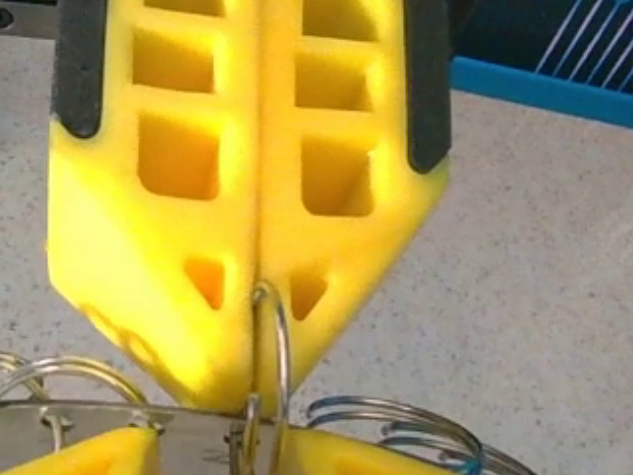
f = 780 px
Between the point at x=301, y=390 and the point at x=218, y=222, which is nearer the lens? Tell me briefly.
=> The point at x=218, y=222, by the look of it.
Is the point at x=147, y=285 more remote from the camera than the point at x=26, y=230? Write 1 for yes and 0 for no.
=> 0
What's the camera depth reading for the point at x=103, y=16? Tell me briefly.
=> About 9.1 cm from the camera.
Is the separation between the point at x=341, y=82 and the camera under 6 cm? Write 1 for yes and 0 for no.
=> 0
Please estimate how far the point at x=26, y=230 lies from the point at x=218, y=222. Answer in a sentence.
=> They're about 36.6 cm apart.
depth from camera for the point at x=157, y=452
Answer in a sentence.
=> That's 8.8 cm.
